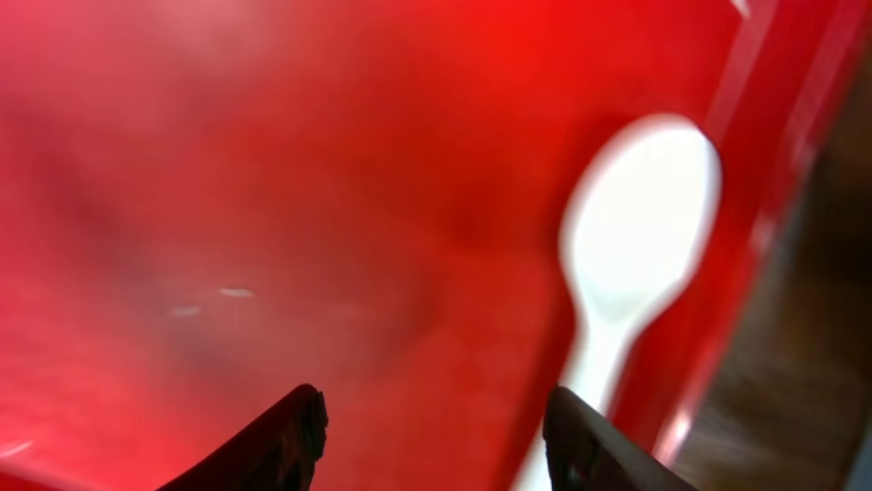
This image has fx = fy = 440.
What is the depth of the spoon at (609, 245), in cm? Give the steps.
Actual size ≈ 3.8 cm
Endpoints: (564, 217), (683, 290)
Size in the image = √((683 - 564)² + (290 - 217)²) = 140 px
Depth = focal length × actual size / size in the image = 440 × 3.8 / 140 = 11.9 cm
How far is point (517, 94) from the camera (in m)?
0.123
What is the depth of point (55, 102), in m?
0.148
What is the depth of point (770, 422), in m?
0.136
